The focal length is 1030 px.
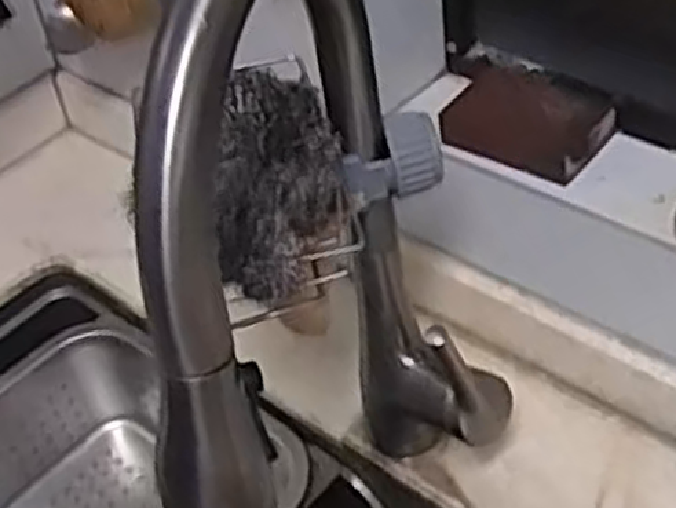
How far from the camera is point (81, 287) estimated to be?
0.843 meters

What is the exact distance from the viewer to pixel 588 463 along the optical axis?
654 mm

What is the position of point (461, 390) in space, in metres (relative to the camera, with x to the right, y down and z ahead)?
(0.069, 0.074, 0.570)

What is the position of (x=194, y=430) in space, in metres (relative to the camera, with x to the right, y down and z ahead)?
(-0.050, 0.062, 0.373)

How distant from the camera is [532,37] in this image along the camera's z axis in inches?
27.42

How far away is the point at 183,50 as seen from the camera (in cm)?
33.2

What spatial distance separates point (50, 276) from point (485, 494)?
40.5 cm

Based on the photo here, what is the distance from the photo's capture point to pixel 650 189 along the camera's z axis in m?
0.609

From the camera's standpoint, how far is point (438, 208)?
71.1cm

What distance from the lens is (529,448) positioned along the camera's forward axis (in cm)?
67.5

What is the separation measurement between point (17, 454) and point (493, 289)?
400mm

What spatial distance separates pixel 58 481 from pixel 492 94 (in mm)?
457

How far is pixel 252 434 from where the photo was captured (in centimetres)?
39.0

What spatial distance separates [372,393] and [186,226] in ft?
1.081

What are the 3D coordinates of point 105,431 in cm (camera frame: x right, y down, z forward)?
(-18.8, 14.3, 85.6)

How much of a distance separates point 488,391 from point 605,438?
11.7cm

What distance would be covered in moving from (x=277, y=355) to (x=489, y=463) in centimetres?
16.2

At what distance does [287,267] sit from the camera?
0.439 m
